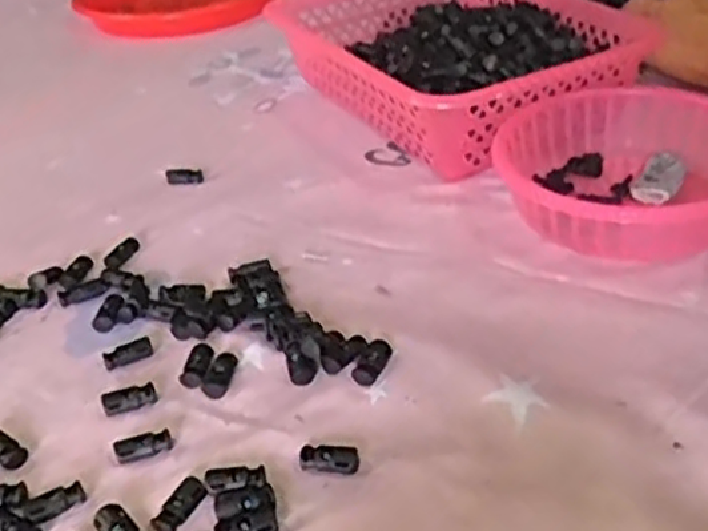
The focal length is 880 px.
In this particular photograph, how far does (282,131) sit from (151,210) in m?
0.143

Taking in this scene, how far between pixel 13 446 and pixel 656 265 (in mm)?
363

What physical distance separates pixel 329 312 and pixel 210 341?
0.069 metres

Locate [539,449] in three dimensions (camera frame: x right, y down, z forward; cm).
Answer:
(8.7, 8.6, 40.5)

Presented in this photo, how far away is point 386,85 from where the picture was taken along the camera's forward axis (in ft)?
2.035

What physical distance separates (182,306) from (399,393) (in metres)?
0.151

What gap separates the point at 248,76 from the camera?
83.4cm

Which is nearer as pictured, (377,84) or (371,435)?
(371,435)

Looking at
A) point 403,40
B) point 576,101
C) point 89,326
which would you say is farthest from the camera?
point 403,40

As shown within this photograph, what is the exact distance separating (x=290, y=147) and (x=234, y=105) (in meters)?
0.110

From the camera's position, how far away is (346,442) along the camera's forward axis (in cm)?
42.2

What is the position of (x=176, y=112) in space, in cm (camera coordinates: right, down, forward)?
(-15.7, -13.5, 79.0)

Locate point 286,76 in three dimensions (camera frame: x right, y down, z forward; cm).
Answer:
(-6.2, -17.4, 81.7)

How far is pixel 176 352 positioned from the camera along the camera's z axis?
490mm

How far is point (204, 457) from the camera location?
423mm

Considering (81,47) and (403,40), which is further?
(81,47)

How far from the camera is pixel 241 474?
1.322 feet

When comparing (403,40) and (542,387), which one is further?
(403,40)

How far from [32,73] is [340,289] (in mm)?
524

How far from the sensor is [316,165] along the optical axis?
0.668 meters

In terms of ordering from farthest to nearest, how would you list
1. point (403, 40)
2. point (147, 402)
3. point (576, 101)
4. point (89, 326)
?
point (403, 40) > point (576, 101) > point (89, 326) > point (147, 402)

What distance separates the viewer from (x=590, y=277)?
51.2 centimetres

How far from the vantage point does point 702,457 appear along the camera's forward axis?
388 mm
